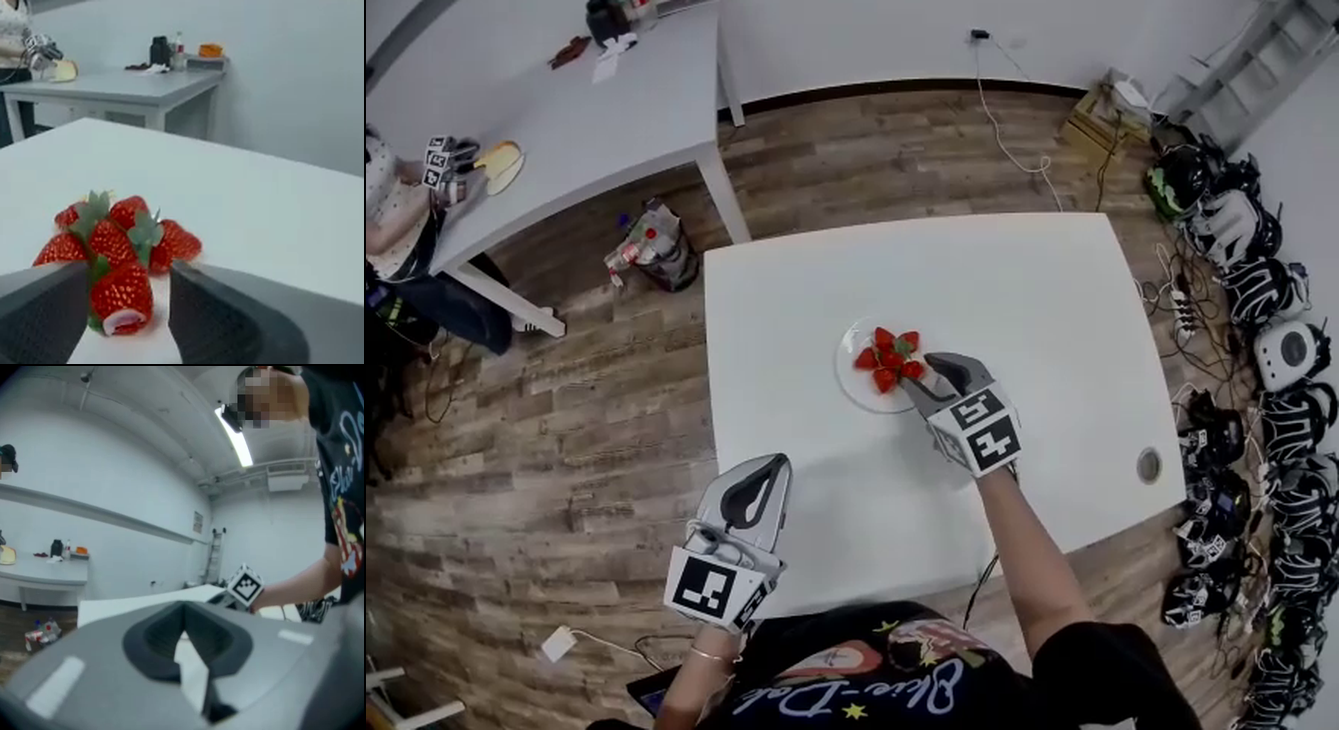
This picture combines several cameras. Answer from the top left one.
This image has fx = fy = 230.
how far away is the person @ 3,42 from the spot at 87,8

0.98 m

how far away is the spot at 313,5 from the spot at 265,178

1.49 m

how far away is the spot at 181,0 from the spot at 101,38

0.74 m

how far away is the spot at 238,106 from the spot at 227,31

0.51 m

